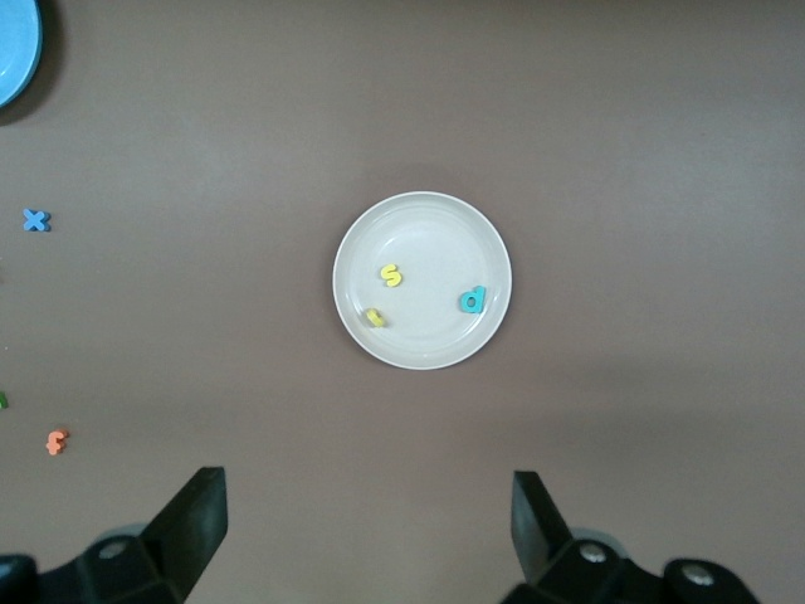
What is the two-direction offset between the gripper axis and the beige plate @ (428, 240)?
Right 4.0 cm, up 8.5 cm.

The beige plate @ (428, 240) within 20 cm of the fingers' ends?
No.

